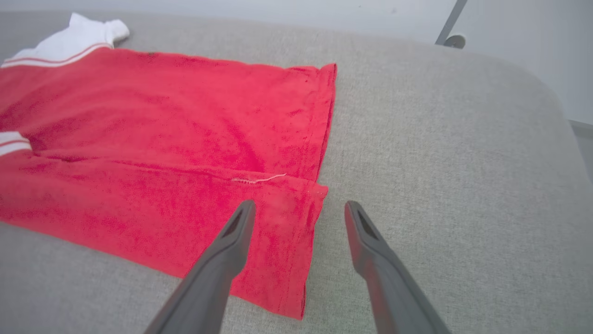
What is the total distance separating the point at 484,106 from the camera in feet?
0.869

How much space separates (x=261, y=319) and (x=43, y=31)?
54.2 centimetres

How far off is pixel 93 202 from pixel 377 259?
0.241 m

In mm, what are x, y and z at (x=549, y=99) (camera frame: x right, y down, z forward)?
(331, -88, 281)

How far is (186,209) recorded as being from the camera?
19.6cm

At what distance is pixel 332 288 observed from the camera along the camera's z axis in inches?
6.84

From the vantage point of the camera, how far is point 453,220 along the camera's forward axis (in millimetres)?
195

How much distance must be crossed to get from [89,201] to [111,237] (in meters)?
0.042

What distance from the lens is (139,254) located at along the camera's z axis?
0.607 ft

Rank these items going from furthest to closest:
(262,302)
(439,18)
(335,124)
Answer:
(439,18) → (335,124) → (262,302)

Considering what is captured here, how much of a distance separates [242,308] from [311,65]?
267mm

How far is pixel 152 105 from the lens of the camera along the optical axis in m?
0.249

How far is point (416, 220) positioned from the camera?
0.195 m

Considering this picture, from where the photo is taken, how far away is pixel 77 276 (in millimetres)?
183

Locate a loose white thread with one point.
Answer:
(260, 178)

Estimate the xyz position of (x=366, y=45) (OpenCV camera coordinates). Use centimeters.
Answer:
(10.0, -16.9, 31.7)

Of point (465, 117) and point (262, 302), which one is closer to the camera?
point (262, 302)

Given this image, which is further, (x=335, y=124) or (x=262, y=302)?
(x=335, y=124)
